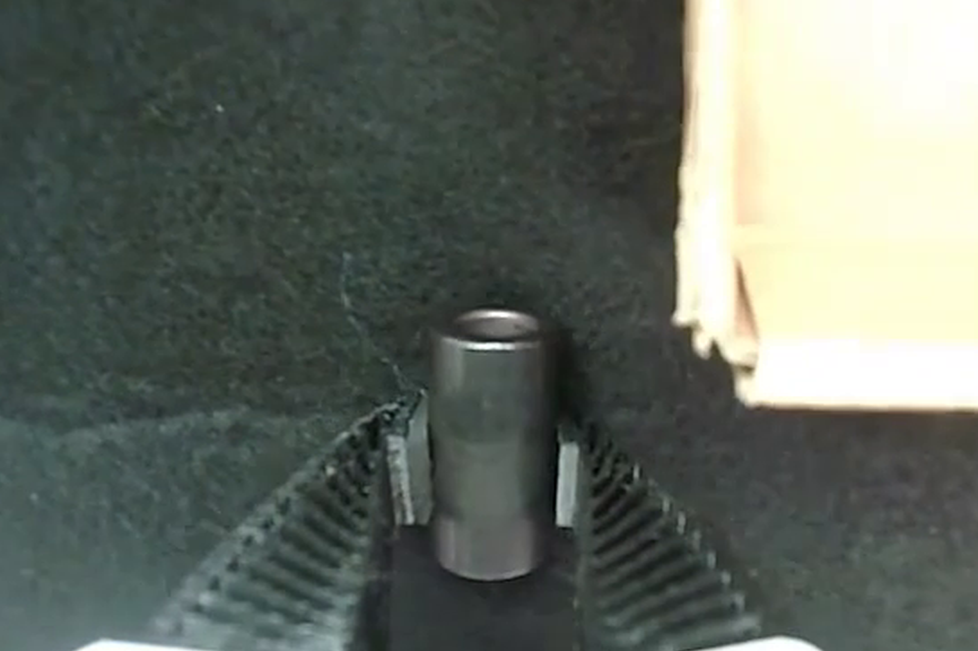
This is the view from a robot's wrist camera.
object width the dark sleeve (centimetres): 2
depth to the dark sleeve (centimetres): 12
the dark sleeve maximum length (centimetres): 4
